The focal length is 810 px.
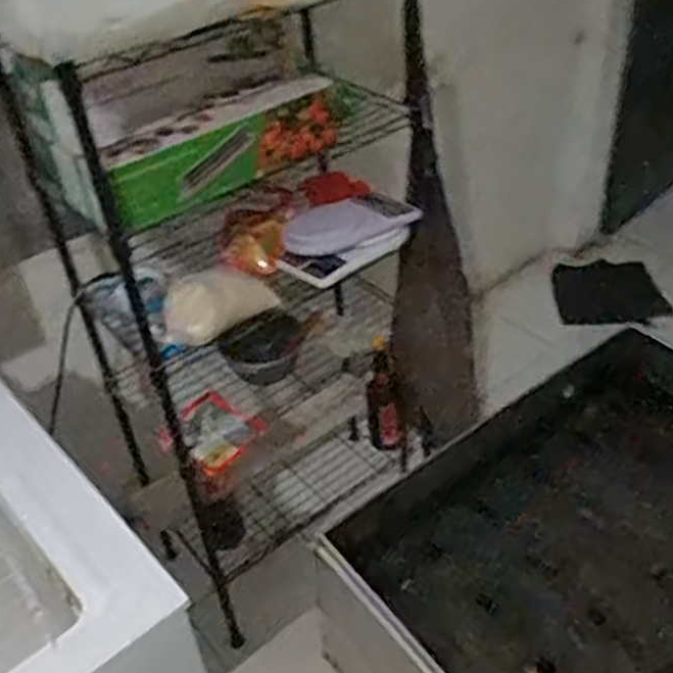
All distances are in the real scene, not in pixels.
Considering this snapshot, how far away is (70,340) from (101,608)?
2.436ft

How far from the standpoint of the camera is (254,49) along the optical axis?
1.16 meters

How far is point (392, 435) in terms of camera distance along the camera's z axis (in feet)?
5.74

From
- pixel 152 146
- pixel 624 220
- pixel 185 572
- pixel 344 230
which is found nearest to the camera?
pixel 152 146

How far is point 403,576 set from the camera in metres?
0.68

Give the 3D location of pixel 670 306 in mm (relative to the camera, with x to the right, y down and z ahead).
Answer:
(1012, -90, 2425)

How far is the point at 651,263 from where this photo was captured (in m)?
2.36

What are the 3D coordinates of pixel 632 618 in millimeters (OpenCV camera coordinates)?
(238, 227, 652)

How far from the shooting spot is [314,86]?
1123mm

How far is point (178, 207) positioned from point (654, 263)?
5.546 ft

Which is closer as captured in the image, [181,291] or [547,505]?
[547,505]

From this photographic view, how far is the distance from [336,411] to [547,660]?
1.21 metres

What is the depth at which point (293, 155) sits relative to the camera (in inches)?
45.96

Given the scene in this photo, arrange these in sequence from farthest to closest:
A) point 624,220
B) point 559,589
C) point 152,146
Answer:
point 624,220 > point 152,146 > point 559,589

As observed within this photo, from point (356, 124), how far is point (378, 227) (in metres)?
0.17

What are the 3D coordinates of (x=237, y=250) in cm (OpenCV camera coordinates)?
(-16.5, -14.4, 135.1)

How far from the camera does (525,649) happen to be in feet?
2.11

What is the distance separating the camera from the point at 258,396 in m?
1.53

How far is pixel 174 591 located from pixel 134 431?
74.8 centimetres

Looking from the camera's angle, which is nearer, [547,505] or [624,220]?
[547,505]

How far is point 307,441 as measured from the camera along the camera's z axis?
70.14 inches

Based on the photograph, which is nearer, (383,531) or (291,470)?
(383,531)

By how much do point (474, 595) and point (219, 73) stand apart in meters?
0.80
